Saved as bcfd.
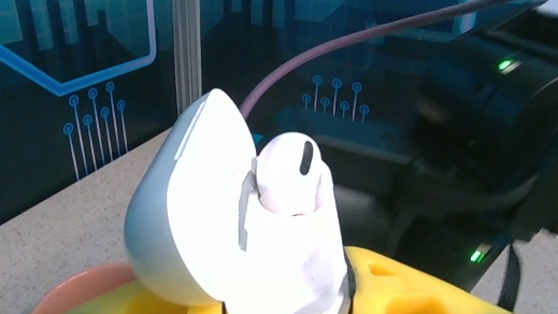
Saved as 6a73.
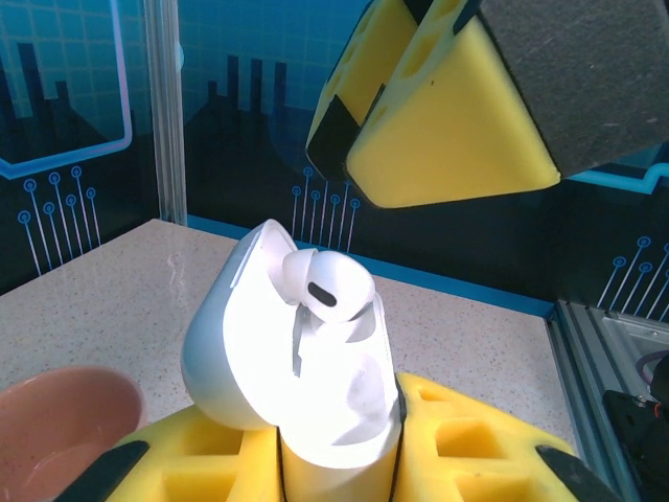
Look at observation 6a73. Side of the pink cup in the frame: left.
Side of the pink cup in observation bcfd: left.
